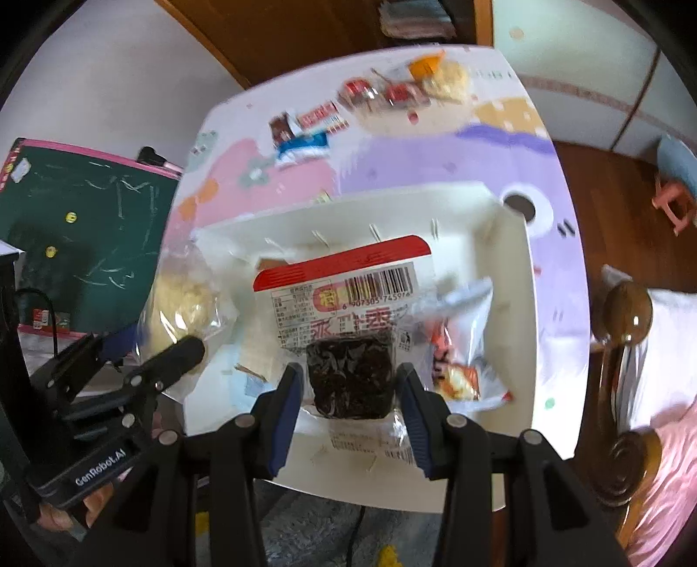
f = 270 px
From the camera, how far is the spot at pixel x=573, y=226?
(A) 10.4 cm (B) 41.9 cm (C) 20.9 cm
C
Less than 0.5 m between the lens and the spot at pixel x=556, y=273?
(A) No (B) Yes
B
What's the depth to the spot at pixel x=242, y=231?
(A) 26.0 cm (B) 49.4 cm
A
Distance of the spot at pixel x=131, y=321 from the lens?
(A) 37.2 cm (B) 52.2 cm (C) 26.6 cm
B
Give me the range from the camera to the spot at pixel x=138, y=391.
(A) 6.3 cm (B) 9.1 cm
B
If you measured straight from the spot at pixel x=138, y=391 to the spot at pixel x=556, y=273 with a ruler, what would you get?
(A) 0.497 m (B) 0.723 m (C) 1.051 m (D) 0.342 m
D
